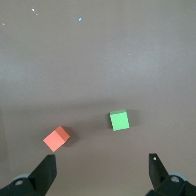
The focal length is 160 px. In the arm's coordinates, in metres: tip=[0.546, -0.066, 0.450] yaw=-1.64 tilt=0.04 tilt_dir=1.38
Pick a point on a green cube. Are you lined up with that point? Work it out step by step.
Green cube: pixel (119, 120)
Going straight down, the gripper lands at: (114, 101)
Gap right in the picture ~ 0.019 m
Gap up in the picture ~ -0.062 m
Picture right, in the arm's axes = (cos(yaw), sin(yaw)) = (cos(-1.64), sin(-1.64)) = (-0.069, -0.998)
Picture up, in the arm's axes = (-sin(yaw), cos(yaw)) = (0.998, -0.069)
Move = gap right * picture right + gap up * picture up = 0.019 * (-0.069, -0.998) + (-0.062) * (0.998, -0.069) = (-0.063, -0.015) m
Goal = tip + move = (0.546, -0.066) + (-0.063, -0.015) = (0.483, -0.081) m
Length of the move = sqrt((-0.063)**2 + (-0.015)**2) = 0.065 m
Lined up (within 0.02 m)? 0.065 >= 0.02, so no
